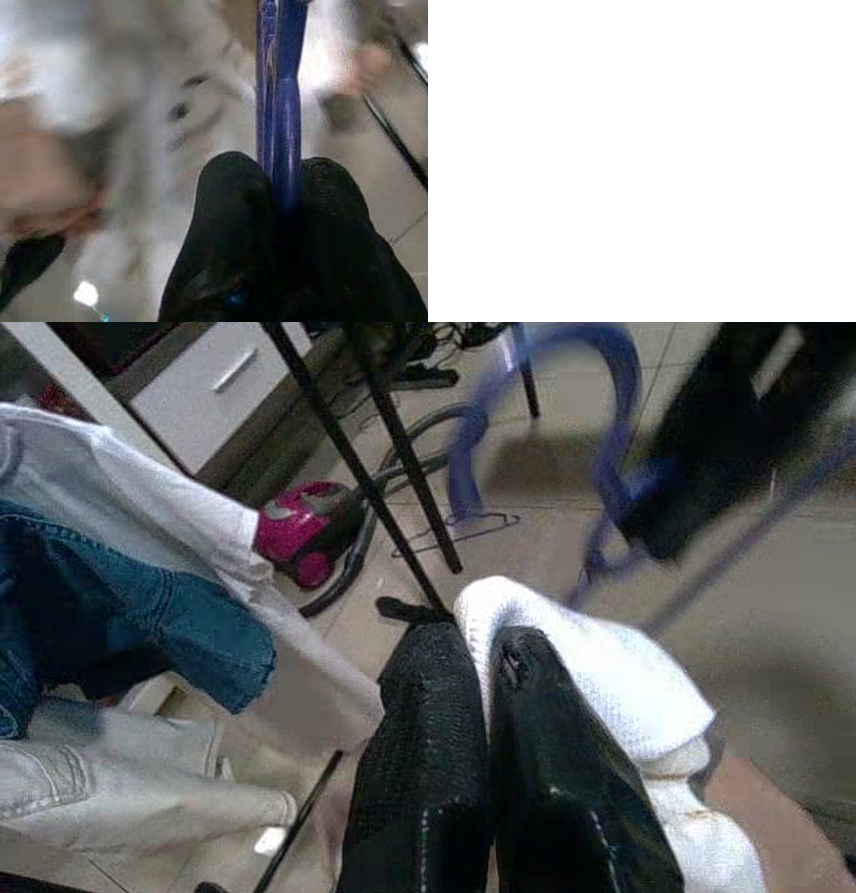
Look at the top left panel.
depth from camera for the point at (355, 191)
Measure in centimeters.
around 8.3 cm
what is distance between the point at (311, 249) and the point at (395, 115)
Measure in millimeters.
around 859 mm
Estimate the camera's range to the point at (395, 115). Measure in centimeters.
around 86.0 cm
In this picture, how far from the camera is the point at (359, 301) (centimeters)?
around 6.0 cm
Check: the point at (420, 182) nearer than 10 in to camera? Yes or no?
no
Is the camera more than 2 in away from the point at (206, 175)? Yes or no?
yes
